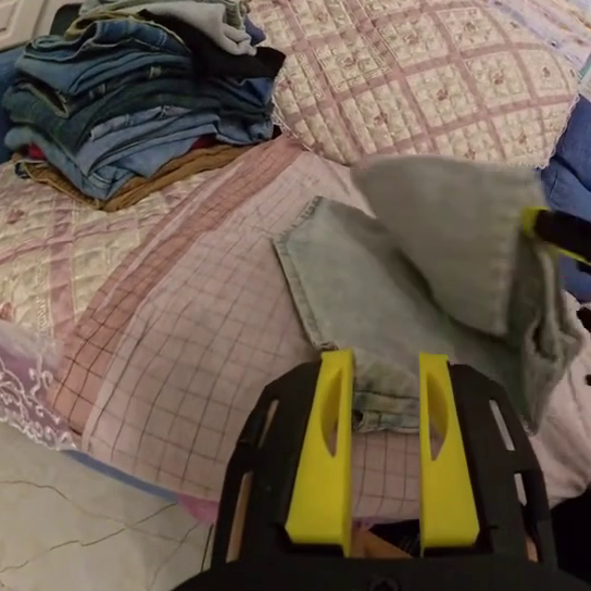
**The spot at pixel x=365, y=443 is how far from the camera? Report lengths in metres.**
It's 0.273 m away.

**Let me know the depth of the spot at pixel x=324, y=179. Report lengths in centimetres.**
It's about 77.8 cm away.

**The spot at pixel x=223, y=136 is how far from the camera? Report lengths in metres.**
0.743 m.

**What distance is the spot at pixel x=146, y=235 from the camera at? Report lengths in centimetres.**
45.6 cm.

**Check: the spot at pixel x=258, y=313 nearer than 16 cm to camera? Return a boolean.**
False

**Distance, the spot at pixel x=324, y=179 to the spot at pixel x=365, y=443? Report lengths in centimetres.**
The distance is about 67.3 cm.

